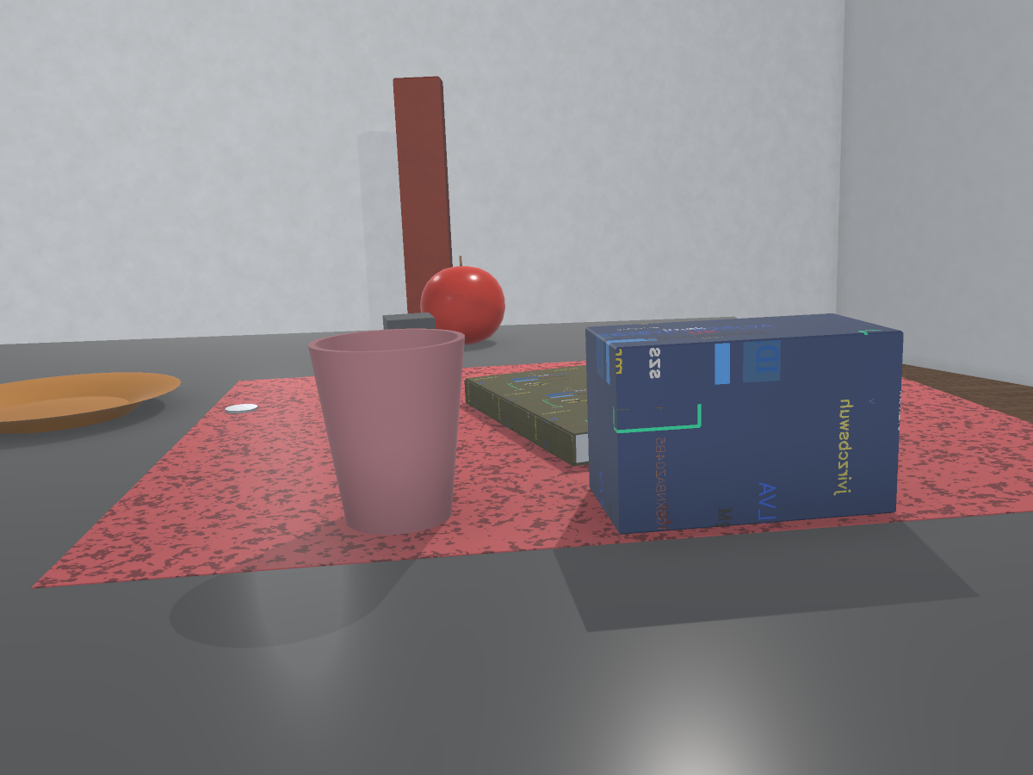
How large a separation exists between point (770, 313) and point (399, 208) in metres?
1.769

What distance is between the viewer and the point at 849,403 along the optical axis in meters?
0.385

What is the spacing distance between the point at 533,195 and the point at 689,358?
10.630 feet

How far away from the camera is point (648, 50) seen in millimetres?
3643

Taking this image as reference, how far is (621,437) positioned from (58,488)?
30.4 centimetres

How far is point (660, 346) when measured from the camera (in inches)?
14.60

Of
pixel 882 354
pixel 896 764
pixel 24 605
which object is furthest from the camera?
pixel 882 354

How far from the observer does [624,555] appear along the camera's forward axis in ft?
1.193

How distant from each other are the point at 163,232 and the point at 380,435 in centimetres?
287.8

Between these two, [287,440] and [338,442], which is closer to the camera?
[338,442]

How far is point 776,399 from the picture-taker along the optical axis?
381mm

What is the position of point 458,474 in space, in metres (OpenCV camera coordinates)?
(-0.030, 0.045, 0.481)

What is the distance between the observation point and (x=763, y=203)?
4003 millimetres

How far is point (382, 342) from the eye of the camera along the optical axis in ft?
1.421

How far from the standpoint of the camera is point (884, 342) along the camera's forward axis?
1.251 ft

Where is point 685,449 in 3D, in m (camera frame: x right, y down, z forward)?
(0.069, 0.025, 0.380)

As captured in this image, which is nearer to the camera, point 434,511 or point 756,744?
point 756,744

